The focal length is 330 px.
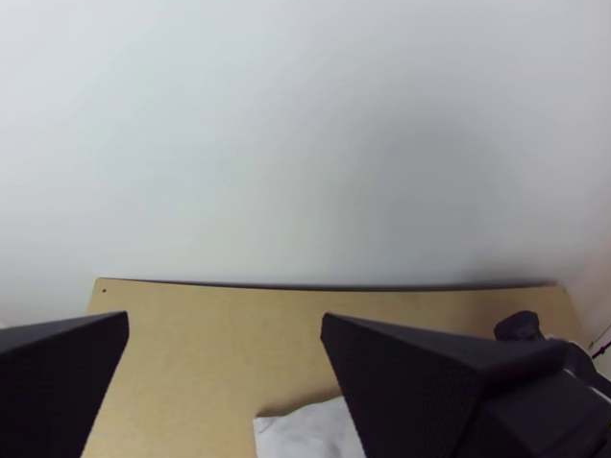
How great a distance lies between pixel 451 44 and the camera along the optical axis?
0.31 meters

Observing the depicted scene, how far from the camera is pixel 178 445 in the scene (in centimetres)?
36.1

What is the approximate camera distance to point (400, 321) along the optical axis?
1.930 feet

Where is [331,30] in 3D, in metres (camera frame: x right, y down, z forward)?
(0.037, -0.196, 0.289)

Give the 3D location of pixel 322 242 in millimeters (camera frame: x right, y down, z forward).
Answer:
(27, 21, 532)

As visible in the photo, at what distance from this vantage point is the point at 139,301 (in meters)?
0.50

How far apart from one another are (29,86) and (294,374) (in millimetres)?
538

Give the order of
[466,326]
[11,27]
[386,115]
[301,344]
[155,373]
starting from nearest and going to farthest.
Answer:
[11,27], [386,115], [155,373], [301,344], [466,326]

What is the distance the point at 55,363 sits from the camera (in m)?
0.05

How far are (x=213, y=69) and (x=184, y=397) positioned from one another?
0.43 m

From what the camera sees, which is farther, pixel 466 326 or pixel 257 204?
pixel 466 326

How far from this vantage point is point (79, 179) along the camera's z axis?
363 mm

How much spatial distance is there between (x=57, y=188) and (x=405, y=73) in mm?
476

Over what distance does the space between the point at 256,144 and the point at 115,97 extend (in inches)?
6.74

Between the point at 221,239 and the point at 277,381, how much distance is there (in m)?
0.23

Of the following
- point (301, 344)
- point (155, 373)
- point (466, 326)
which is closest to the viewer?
point (155, 373)

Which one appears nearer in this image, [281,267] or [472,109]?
[472,109]

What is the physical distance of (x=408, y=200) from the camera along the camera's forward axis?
1.610 ft

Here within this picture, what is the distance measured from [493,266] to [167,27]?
2.467 feet

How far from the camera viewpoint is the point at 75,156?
339mm

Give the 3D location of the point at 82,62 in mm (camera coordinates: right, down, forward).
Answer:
(-219, -179, 255)

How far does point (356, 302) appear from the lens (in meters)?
0.60
